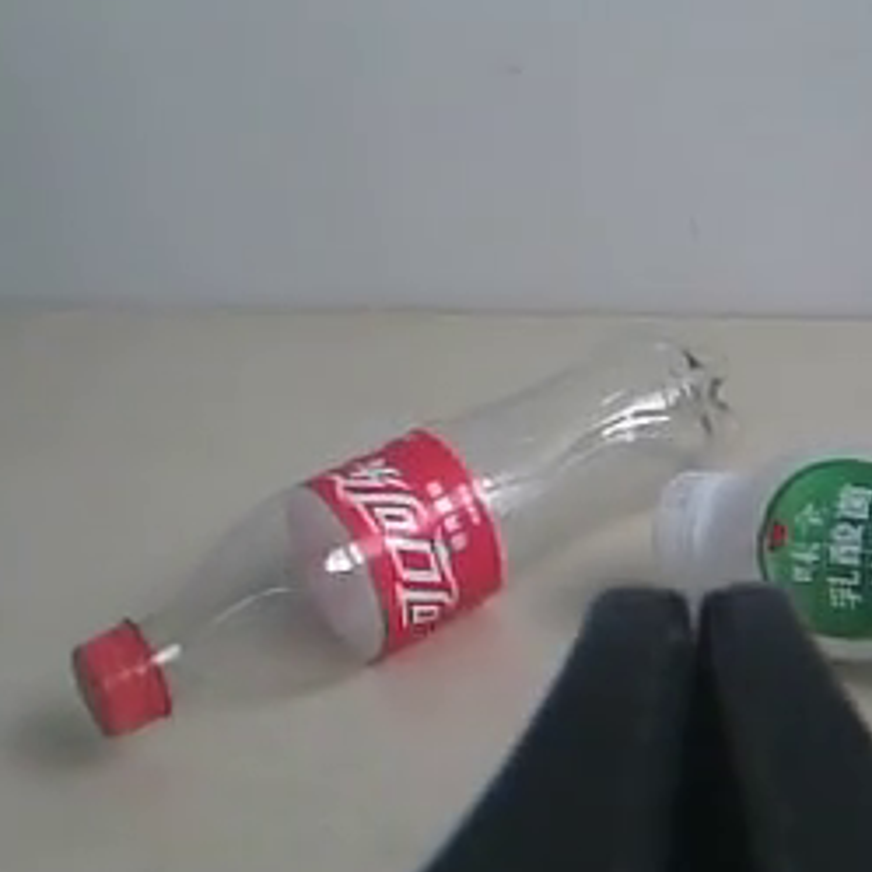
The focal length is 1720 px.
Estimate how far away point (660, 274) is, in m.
0.81
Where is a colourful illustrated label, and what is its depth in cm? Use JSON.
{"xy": [404, 502], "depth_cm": 57.3}
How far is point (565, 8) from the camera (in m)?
0.77
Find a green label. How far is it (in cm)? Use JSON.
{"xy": [866, 544], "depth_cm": 49.7}
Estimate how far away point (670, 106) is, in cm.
77.2
